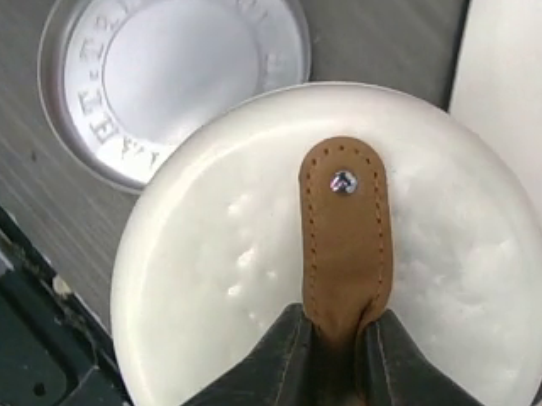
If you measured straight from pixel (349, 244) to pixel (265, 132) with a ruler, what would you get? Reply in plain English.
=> Somewhere around 31mm.
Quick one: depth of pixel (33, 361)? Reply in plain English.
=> The camera is 335mm from pixel (33, 361).
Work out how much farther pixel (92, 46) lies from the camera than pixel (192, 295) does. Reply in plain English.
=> Something like 213mm.
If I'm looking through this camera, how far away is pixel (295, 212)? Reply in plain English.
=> Maybe 148mm.
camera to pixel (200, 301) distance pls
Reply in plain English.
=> About 151mm.
